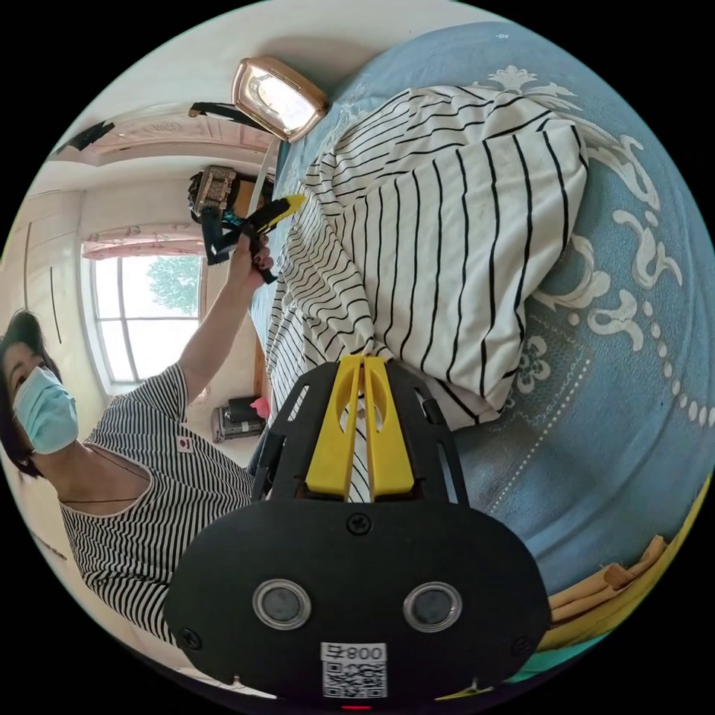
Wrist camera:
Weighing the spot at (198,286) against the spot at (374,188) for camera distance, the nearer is the spot at (374,188).
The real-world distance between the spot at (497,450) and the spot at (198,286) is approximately 413 centimetres.
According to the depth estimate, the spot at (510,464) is 12 centimetres from the camera.
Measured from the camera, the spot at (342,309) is 29 centimetres away.
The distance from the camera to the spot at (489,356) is 13 centimetres.
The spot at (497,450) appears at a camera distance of 14 centimetres.
